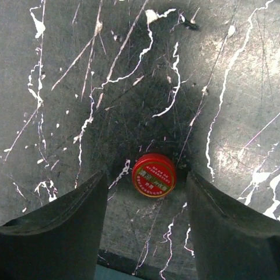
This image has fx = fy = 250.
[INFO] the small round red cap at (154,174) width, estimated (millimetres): 25
